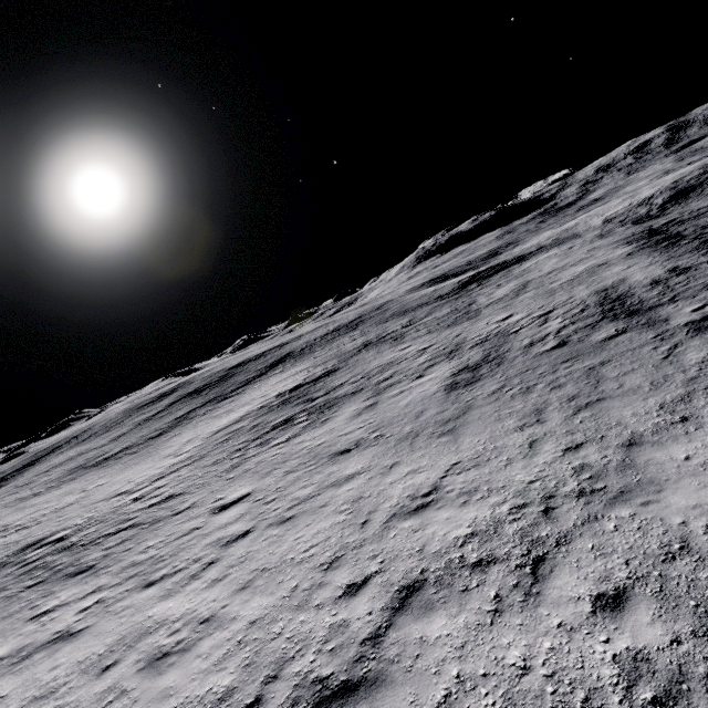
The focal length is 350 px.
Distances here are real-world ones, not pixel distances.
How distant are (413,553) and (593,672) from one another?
11.1ft

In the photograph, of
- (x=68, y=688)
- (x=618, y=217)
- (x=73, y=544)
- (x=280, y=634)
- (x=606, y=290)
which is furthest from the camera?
(x=618, y=217)

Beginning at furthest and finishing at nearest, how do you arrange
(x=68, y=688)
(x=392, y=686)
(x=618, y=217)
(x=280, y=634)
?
(x=618, y=217)
(x=68, y=688)
(x=280, y=634)
(x=392, y=686)

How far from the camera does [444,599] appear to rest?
5.79 m

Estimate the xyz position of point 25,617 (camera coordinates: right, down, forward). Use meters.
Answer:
(-9.83, 7.91, 10.61)

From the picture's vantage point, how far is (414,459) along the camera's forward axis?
11.1 metres

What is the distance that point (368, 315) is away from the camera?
56.0 m

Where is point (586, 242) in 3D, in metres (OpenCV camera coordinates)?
(24.30, -11.60, 36.94)

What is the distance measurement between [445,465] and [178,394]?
62.5m

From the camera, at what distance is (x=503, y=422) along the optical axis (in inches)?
439

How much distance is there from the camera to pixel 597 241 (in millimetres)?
34531

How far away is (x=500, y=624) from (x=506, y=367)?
1197 cm

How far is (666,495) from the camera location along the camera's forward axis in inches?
241

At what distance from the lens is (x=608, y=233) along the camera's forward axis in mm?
37125

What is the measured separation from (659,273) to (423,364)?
43.4 ft

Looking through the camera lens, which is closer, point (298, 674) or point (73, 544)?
point (298, 674)

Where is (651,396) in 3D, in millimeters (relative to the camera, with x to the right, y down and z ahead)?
(7774, 1115, 9266)

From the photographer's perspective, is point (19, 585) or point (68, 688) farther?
point (19, 585)

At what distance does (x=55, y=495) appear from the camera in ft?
98.8

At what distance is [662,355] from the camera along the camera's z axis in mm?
11094

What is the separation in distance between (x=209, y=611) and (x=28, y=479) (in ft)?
178

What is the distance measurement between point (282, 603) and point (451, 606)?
3485 millimetres

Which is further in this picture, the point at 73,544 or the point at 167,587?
the point at 73,544
